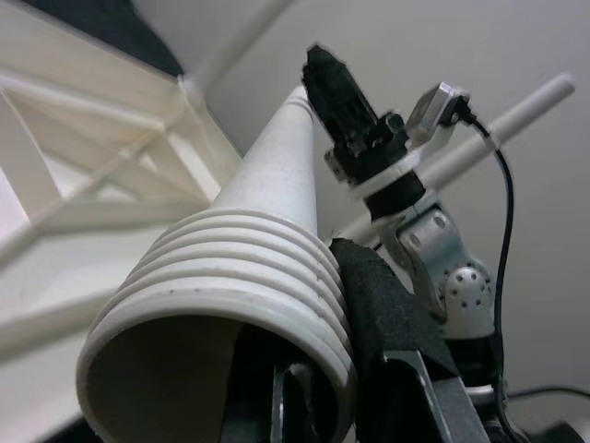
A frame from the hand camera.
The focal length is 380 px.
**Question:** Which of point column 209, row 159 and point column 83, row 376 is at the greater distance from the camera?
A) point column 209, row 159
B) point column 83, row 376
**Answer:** A)

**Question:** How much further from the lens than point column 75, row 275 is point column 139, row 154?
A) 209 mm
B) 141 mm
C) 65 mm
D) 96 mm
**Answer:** B)

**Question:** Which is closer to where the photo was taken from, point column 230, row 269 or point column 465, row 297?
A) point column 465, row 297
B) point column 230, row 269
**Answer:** B)

